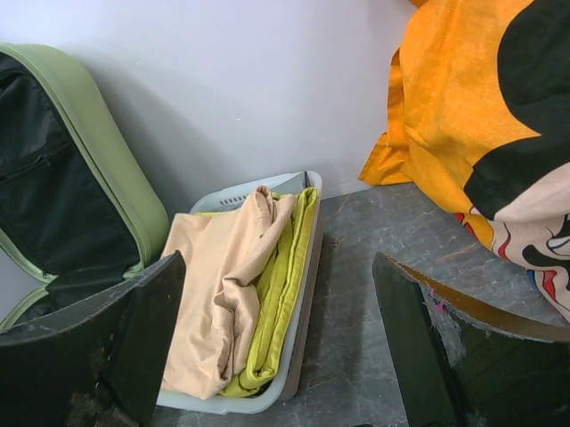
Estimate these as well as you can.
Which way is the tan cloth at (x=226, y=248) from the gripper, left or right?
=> Left.
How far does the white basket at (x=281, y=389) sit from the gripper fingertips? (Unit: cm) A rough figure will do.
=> 25 centimeters.
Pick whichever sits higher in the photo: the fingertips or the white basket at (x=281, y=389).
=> The fingertips.
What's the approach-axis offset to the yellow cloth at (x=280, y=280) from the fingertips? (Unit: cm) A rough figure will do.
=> 13 centimeters.
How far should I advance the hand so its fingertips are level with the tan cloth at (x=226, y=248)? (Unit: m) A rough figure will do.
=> 0.19 meters.
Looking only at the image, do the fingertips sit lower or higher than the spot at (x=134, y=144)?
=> Lower.
